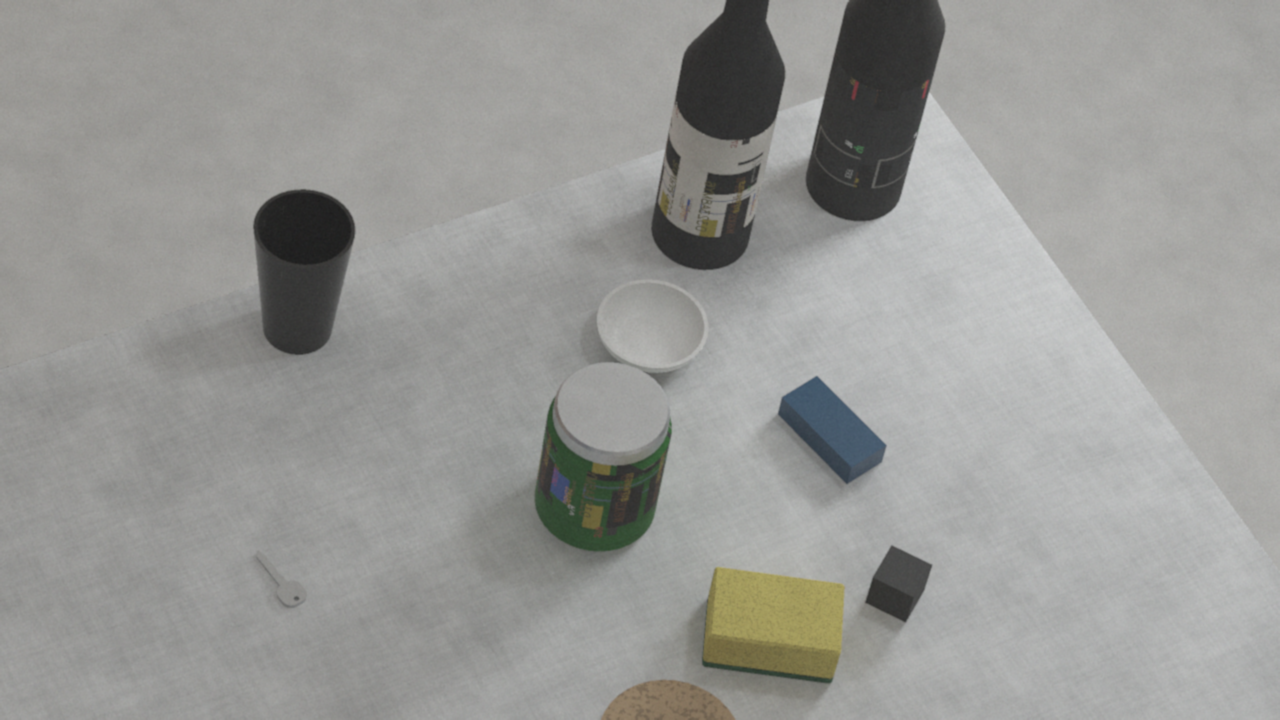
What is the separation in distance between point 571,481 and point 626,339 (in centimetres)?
20.7

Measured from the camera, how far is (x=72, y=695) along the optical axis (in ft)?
8.11

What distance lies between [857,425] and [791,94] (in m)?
1.15

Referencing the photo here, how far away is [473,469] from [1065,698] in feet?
1.48

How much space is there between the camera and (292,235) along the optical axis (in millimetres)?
2645

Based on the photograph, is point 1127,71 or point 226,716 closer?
point 226,716

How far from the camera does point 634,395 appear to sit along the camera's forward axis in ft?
8.31

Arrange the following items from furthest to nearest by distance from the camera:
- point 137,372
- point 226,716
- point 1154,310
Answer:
point 1154,310
point 137,372
point 226,716

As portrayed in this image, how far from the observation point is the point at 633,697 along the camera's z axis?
8.263 ft

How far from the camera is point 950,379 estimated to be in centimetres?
272.8

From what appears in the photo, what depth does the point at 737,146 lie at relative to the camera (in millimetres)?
2652

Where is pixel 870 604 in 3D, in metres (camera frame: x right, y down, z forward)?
(0.164, 0.174, 2.593)

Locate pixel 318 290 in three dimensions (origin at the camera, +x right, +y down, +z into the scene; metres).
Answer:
(-0.229, -0.050, 2.602)

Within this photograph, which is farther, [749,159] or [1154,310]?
[1154,310]

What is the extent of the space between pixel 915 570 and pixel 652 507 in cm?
19.1

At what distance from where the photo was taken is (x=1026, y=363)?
9.009 feet

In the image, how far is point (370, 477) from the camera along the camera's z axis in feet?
8.57
